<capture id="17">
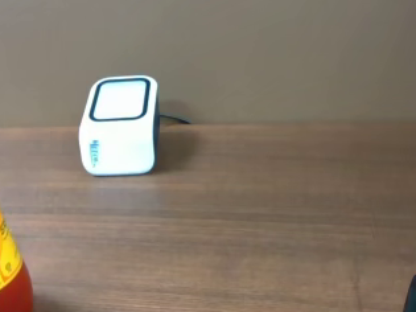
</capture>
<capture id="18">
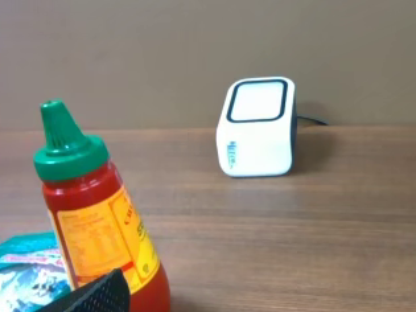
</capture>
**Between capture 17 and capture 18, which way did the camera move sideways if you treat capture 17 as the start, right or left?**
Left.

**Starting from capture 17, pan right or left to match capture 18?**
Left.

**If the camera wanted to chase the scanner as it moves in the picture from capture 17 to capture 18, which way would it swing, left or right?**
Right.

